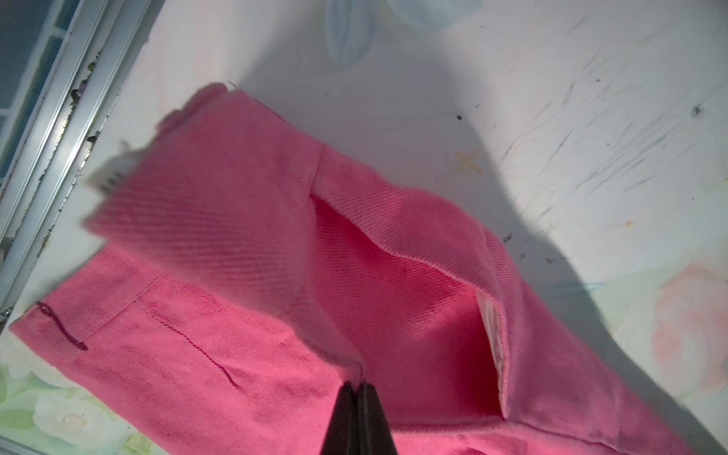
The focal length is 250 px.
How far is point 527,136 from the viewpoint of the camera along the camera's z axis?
0.173 metres

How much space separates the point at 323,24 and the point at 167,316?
0.728ft

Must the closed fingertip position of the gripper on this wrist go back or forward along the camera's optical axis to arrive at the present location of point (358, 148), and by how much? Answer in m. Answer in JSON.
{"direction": "forward", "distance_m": 0.076}

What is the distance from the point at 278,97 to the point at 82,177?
0.143 metres

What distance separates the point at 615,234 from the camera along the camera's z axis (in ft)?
0.661

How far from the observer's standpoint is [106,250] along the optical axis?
184 mm

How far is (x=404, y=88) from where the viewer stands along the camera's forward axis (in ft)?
0.524

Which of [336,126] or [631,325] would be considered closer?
[336,126]

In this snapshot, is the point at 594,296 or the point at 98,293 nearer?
the point at 98,293

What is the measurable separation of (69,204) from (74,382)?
159mm

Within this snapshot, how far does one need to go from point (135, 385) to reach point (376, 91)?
0.982 feet

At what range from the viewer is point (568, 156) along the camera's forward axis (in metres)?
0.179

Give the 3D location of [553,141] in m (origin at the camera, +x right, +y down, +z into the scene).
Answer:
(0.136, -0.065, 0.175)

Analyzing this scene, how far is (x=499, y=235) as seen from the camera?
0.647 feet

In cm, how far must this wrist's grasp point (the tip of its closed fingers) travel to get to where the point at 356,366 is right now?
0.7

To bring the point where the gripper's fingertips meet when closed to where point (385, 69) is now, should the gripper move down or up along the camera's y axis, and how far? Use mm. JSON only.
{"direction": "up", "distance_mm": 150}

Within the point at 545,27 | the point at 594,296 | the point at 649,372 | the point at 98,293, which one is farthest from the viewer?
the point at 649,372

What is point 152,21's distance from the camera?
0.473 ft

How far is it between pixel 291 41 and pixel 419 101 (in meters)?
0.084

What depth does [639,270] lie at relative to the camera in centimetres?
21.4

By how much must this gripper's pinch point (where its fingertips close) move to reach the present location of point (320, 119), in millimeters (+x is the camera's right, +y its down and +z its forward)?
(-23, -125, 69)

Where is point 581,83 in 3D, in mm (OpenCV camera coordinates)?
(145, -95, 163)

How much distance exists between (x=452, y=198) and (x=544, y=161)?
0.067m

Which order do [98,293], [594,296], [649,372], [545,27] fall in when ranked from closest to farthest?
[545,27] → [98,293] → [594,296] → [649,372]

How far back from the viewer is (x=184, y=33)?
146mm

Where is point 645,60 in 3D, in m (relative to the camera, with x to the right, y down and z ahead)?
(0.182, -0.108, 0.160)

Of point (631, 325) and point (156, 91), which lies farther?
point (631, 325)
